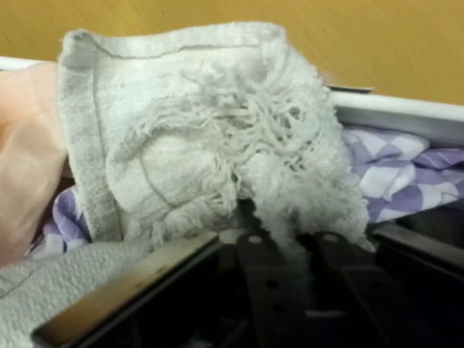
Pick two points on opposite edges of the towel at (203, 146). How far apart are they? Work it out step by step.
Real span: about 10.6 cm
Edges: (69, 153), (343, 140)
Apparent span = sqrt((343 - 69)^2 + (153 - 140)^2) = 274 px
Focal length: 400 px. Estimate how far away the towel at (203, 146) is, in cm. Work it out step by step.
Distance from the camera = focal length * real span / apparent span = 400 * 10.6 / 274 = 15.5 cm
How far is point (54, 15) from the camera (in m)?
0.35
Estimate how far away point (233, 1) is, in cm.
33.2
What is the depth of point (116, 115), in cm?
15.8
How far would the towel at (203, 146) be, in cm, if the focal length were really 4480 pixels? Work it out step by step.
Distance from the camera = focal length * real span / apparent span = 4480 * 10.6 / 274 = 173.3 cm
